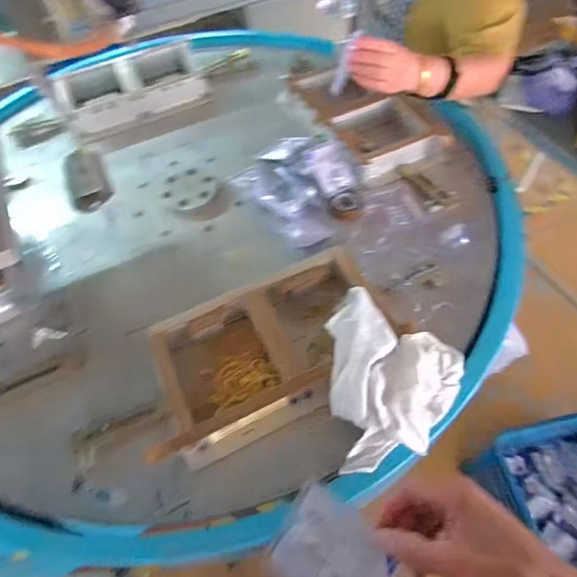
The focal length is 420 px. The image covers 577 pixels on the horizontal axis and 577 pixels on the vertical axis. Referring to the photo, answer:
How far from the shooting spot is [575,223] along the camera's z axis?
6.554ft

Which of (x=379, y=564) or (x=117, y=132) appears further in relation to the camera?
(x=117, y=132)

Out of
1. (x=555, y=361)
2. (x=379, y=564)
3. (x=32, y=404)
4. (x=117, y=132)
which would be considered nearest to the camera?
(x=379, y=564)

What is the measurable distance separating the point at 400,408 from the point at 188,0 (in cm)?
191.2

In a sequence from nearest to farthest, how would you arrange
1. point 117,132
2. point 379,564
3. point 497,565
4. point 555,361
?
point 497,565
point 379,564
point 117,132
point 555,361

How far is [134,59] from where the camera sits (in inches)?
40.97

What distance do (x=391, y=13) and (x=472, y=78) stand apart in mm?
246

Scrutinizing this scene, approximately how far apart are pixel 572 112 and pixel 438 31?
1.571 ft

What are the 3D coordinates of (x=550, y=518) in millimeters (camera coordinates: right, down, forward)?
(763, 670, 1224)

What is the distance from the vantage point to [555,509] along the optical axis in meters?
1.219

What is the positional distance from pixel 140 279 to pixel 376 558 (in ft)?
1.879

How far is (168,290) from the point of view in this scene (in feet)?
2.469

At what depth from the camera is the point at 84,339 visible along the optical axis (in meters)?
0.675

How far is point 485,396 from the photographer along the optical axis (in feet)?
6.540

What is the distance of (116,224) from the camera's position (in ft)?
2.764

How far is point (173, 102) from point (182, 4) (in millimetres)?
1016

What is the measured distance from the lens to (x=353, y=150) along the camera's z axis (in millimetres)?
847

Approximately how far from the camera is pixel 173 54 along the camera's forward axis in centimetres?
108.7

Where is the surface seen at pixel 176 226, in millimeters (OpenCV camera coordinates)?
(-215, -118, 804)

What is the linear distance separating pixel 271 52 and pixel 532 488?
146.6cm

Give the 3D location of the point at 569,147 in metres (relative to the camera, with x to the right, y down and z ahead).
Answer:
(0.733, -0.367, 1.097)

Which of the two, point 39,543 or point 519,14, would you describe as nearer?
point 39,543

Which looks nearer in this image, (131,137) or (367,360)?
(367,360)
